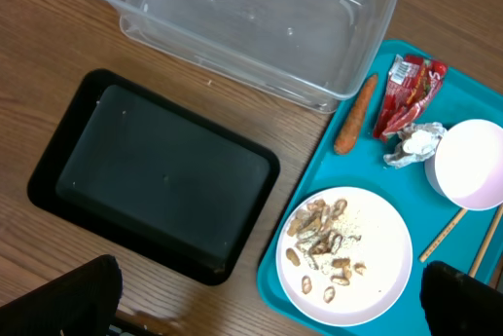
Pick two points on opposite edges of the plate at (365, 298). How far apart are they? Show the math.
Real size ≈ 18.4 cm
Edge pixels: (276, 256), (412, 256)
Apparent size = 412 - 276 = 136 px
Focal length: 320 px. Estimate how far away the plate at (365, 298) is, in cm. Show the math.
Depth = focal length · real size / apparent size = 320 · 18.4 / 136 = 43.3 cm
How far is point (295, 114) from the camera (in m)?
0.444
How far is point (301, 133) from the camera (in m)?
0.444
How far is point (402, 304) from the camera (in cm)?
44.8
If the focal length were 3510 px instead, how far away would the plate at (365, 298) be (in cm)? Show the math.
Depth = focal length · real size / apparent size = 3510 · 18.4 / 136 = 474.9 cm
